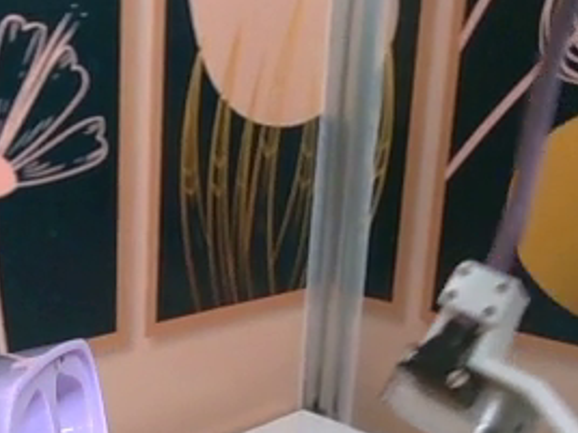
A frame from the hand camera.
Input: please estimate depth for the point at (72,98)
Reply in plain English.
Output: It's 61.8 cm away.
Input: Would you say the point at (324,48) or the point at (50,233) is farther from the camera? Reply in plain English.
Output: The more distant is the point at (324,48).
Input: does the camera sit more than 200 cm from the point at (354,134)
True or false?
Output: false
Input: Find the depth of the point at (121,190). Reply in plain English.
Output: It's about 66.6 cm away.
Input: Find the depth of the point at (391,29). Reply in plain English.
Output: That's 83.8 cm.
